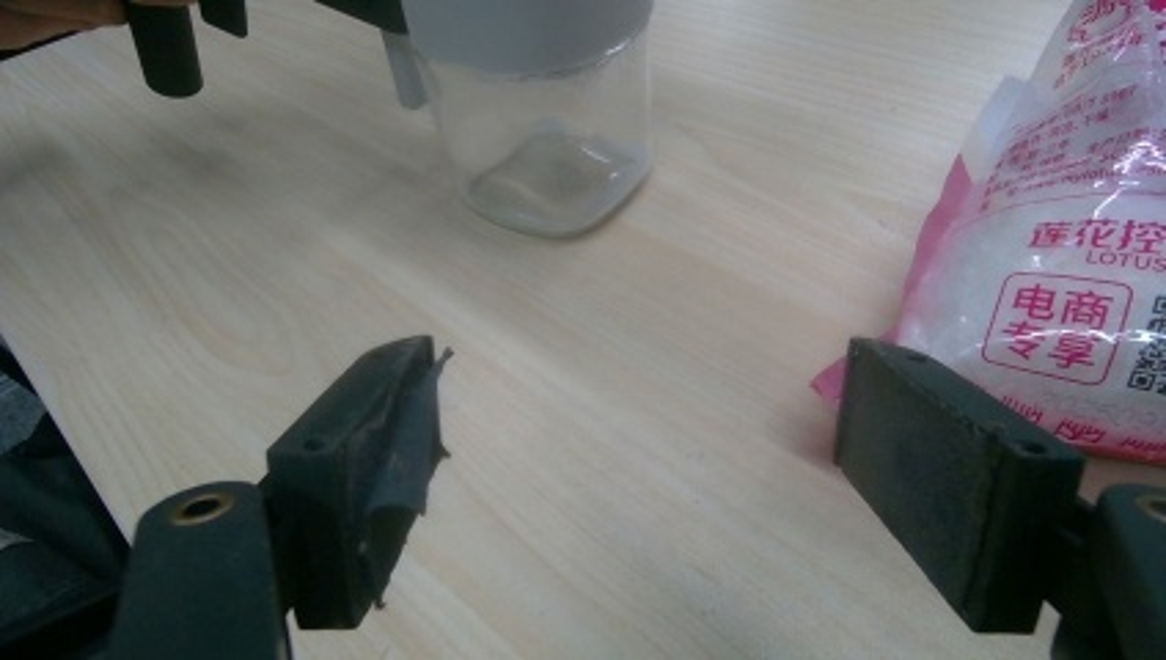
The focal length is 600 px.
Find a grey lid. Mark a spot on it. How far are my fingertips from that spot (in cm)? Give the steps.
Where the fingertips would meet: at (629, 364), depth ≈ 11.2 cm
Grey lid: at (490, 34), depth ≈ 19.5 cm
Ahead = object depth − fingertip depth = 19.5 − 11.2 = 8.3 cm
Right of the fingertips ≈ -3.8 cm
Down from the fingertips ≈ -10.3 cm
Distance = √(ahead² + right² + down²) = √(8.3² + (-3.8)² + (-10.3)²) = 13.8 cm
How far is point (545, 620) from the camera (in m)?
0.15
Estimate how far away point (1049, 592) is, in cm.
6.8
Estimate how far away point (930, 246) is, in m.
0.17
